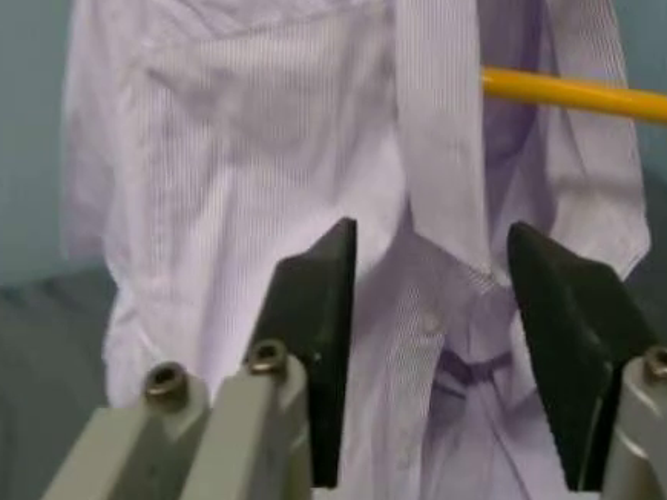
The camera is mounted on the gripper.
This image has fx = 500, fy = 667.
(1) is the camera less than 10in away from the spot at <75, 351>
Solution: no
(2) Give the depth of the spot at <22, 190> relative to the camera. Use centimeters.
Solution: 61.4cm
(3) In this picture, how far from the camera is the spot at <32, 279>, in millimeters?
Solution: 667mm
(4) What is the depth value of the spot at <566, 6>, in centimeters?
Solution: 26.5cm
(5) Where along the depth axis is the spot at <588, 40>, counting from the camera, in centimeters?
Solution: 26.6cm
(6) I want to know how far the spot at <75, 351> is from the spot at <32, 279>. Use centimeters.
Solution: 15.3cm
